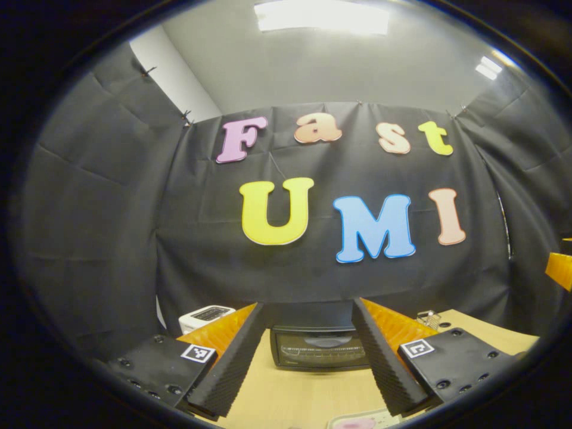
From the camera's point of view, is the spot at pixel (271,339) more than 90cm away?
no

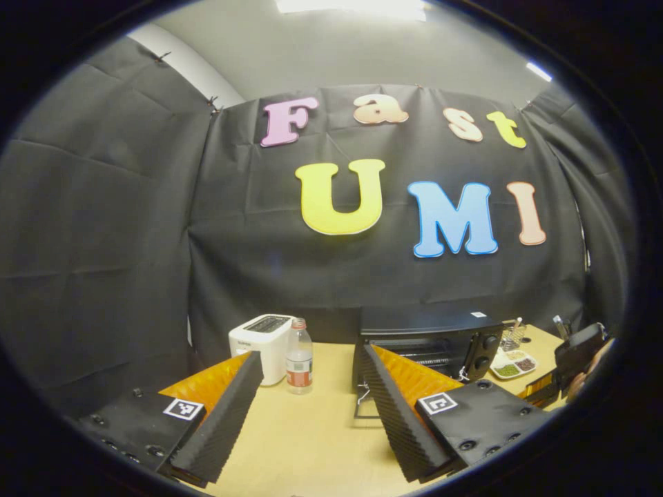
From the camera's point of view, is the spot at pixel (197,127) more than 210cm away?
no

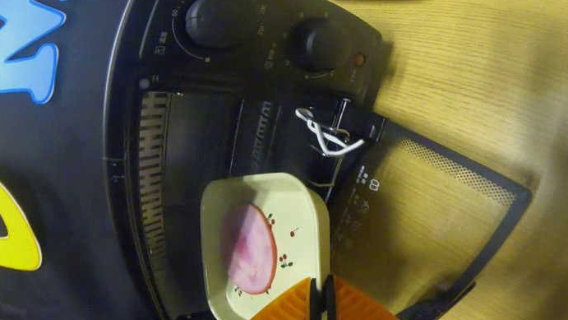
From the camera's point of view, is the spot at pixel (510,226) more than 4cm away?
yes

